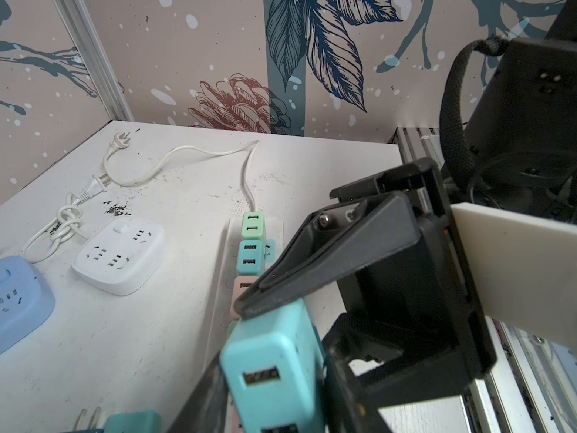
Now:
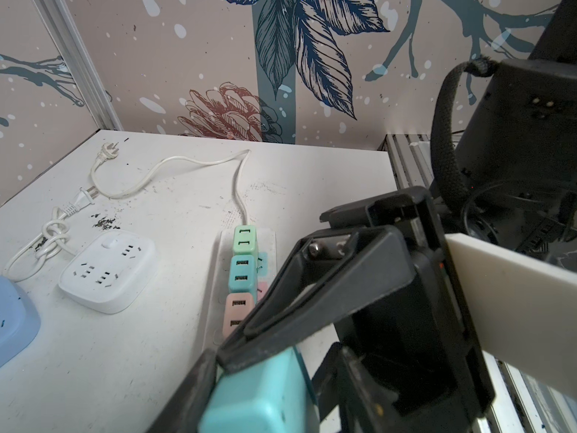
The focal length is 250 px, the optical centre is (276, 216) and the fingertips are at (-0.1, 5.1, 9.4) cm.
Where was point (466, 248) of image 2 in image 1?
[470, 214]
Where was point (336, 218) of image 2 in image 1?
[345, 191]
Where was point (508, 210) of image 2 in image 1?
[515, 188]
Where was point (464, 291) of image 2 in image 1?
[467, 256]
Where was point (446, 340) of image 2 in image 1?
[449, 301]
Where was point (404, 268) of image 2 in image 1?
[409, 229]
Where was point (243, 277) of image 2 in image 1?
[251, 261]
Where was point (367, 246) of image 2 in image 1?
[375, 209]
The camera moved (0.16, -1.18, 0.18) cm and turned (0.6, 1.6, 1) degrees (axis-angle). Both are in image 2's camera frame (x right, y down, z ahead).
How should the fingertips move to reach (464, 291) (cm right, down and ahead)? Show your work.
Match in image 1: (467, 256)
Lens distortion: small, but non-square pixels can throw off triangulation
Depth ≈ 11.0 cm
Right of the camera ≈ 8.3 cm
Down from the camera ≈ 3.1 cm
From the fingertips = (right, down, depth) − fingertips = (8.3, 3.1, 11.0) − (-0.1, 5.1, 9.4) = (8.4, -2.0, 1.6) cm
Would the fingertips close on that exact spot? no
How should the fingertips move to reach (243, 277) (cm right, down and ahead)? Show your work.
Match in image 1: (251, 261)
Lens distortion: small, but non-square pixels can throw off triangulation
Depth ≈ 25.6 cm
Right of the camera ≈ -3.3 cm
Down from the camera ≈ 5.8 cm
From the fingertips = (right, down, depth) − fingertips = (-3.3, 5.8, 25.6) − (-0.1, 5.1, 9.4) = (-3.2, 0.7, 16.2) cm
Would the fingertips close on that exact spot? no
